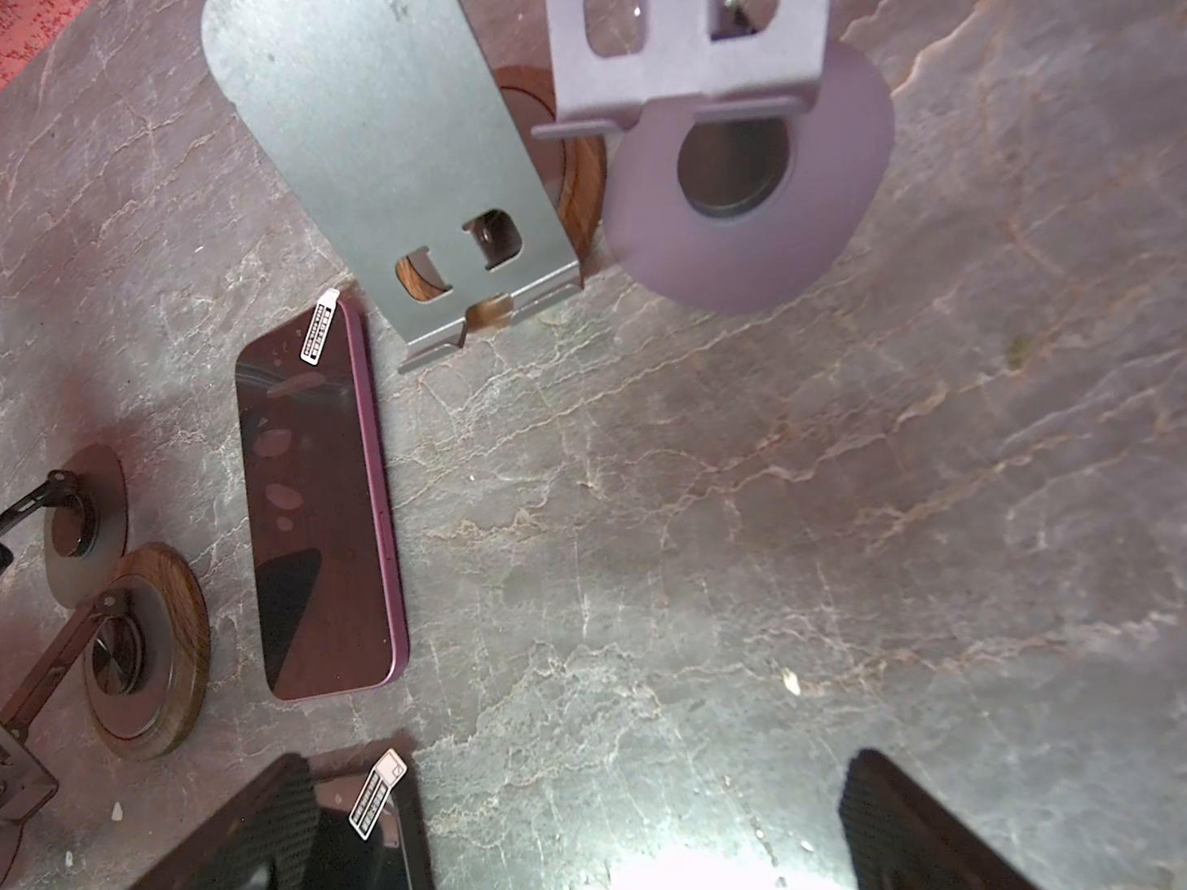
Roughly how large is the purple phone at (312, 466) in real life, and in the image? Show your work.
True size ≈ 14.5 cm
Edge pixels: (294, 317), (341, 692)
Apparent size = √((341 - 294)² + (692 - 317)²) = 378 px
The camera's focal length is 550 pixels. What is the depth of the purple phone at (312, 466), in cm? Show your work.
Distance from the camera = focal length × true size / apparent size = 550 × 14.5 / 378 = 21.1 cm
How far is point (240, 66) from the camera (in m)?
0.143
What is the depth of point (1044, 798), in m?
0.128
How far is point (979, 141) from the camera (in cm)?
14.5
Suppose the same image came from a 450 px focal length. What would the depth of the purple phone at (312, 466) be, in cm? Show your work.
Distance from the camera = focal length × true size / apparent size = 450 × 14.5 / 378 = 17.3 cm
